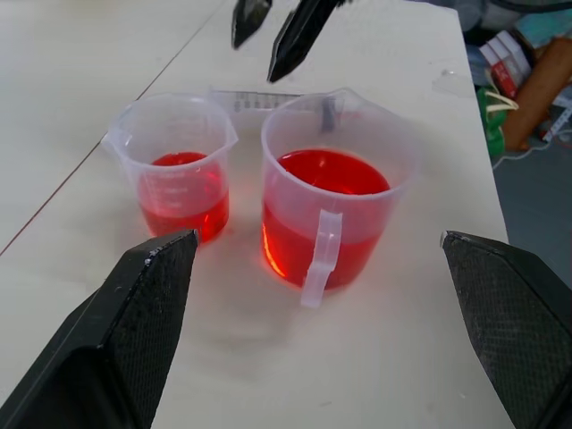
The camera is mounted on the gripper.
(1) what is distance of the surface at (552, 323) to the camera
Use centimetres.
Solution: 6.1
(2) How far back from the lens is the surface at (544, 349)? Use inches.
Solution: 2.5
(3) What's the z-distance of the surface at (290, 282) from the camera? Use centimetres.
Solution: 25.5
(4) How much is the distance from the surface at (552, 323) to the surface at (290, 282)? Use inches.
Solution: 7.9
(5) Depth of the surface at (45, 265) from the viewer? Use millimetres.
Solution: 246
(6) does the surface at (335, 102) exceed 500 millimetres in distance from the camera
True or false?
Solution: False.
